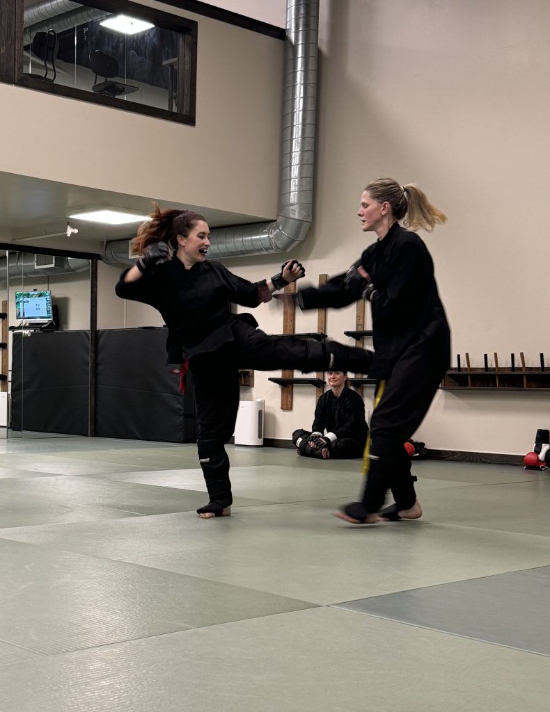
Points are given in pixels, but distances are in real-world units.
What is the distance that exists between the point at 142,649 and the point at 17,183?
7.24 meters

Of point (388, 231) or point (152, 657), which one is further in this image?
point (388, 231)

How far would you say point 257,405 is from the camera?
34.7ft

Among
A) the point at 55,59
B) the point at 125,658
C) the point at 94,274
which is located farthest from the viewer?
the point at 94,274

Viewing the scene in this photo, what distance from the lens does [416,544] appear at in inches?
155

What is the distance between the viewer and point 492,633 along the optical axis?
247 cm

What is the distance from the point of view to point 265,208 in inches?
404

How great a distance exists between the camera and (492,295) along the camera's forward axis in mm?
8852

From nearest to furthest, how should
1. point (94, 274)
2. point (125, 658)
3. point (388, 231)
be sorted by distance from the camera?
point (125, 658)
point (388, 231)
point (94, 274)

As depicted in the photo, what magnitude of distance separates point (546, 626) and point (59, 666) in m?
1.36

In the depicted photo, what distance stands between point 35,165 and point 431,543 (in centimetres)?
593

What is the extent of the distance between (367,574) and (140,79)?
7221 mm

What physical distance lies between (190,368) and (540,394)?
4.95m

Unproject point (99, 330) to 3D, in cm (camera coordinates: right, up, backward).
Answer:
(-246, 36, -1249)

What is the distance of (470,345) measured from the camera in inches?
354

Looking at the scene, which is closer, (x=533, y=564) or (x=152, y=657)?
(x=152, y=657)

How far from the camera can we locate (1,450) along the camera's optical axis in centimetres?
946

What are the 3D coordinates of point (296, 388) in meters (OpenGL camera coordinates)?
(0.26, -0.39, -10.66)

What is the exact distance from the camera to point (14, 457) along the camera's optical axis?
843 centimetres

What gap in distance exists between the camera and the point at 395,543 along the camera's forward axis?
3.96m

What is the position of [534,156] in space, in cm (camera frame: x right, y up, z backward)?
(249, 192, -859)

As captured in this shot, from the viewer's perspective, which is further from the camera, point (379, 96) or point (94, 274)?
point (94, 274)

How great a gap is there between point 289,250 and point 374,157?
1507 millimetres
